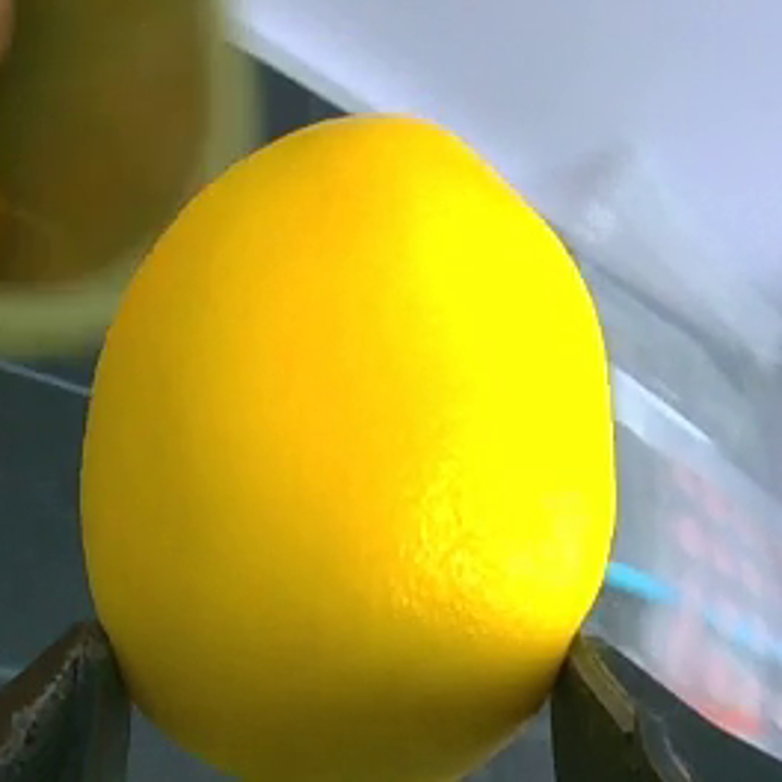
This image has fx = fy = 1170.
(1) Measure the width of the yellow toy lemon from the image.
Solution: Around 6.5cm.
